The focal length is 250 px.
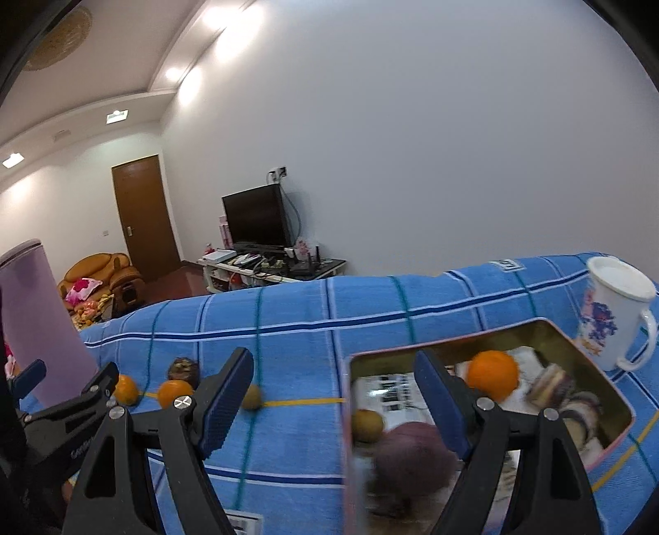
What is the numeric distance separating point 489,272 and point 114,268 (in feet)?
12.817

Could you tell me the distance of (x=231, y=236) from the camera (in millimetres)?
2109

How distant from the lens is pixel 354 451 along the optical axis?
153 mm

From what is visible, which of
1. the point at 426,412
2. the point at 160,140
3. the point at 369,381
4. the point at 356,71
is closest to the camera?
the point at 426,412

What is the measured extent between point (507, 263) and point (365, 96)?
4.125ft

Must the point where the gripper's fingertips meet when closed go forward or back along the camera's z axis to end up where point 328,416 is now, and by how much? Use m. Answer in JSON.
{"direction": "forward", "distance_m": 0.063}

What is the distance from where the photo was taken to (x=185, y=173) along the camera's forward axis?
2748mm

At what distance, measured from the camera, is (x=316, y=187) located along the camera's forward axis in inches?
60.10

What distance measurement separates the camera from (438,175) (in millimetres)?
1039

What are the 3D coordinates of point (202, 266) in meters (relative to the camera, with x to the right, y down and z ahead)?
(-1.944, -0.256, 3.436)

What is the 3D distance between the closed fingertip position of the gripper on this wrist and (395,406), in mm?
102

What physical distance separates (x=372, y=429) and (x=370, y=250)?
1349mm

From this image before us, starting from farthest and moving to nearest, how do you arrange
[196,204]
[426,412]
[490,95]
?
[196,204] > [490,95] > [426,412]

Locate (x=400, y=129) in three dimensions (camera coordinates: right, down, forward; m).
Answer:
(0.337, -0.760, 1.051)

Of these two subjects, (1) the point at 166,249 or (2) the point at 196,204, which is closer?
(2) the point at 196,204

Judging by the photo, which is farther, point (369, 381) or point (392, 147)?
point (392, 147)

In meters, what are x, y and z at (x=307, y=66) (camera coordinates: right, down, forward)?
(-0.158, -1.382, 1.161)

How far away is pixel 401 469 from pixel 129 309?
335.2 centimetres

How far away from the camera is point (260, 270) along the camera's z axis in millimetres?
1594

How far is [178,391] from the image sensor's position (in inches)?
7.64

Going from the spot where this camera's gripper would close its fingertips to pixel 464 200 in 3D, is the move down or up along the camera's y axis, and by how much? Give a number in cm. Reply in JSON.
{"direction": "up", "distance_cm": 41.8}

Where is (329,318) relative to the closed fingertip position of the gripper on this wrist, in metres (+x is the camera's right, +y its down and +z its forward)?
(-0.004, 0.000, 0.129)

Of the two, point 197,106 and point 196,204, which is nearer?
point 197,106

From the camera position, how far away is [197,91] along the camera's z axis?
1.975 meters

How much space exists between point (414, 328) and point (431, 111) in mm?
1147

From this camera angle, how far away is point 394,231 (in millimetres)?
1309

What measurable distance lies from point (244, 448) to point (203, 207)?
3094mm
